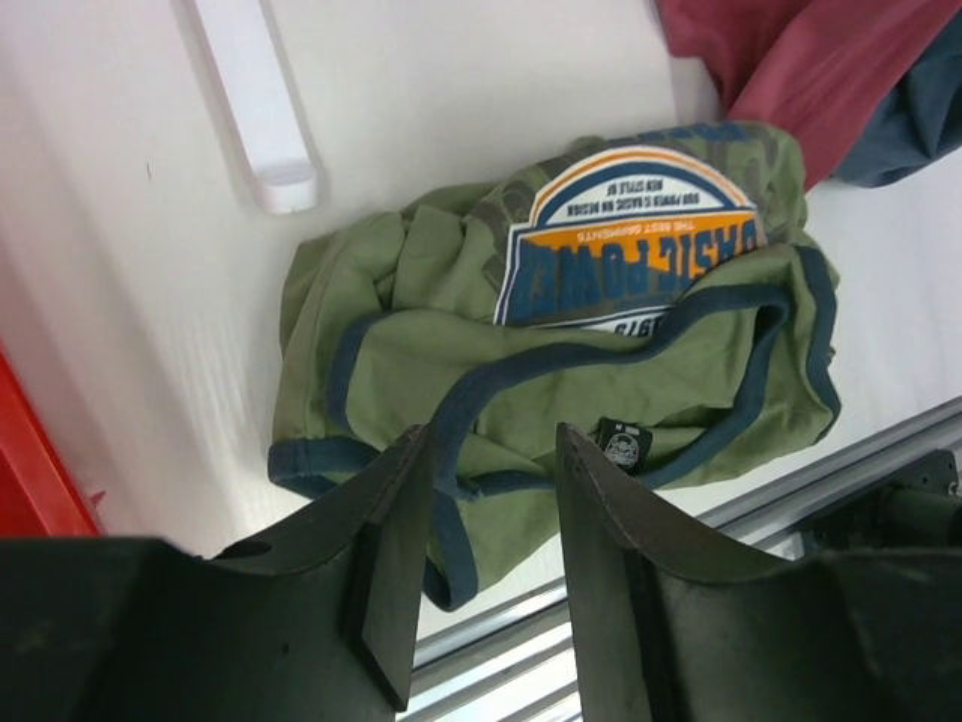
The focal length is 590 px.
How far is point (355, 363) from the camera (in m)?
0.25
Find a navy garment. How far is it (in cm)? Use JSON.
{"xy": [913, 128], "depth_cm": 42.0}
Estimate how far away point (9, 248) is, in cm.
25.4
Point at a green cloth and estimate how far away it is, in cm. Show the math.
Position in the image: (639, 289)
Opposite edges: (269, 469), (818, 249)
Size in pixels = √((818 - 269)² + (469 - 249)²) = 591 px
True size ≈ 32.7 cm
Distance = focal length · true size / size in pixels = 590 · 32.7 / 591 = 32.6 cm
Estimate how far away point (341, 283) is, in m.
0.27
